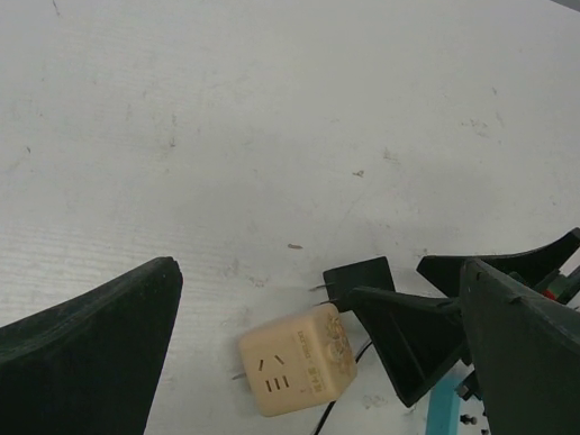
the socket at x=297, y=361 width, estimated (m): 0.074
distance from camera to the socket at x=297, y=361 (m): 0.306
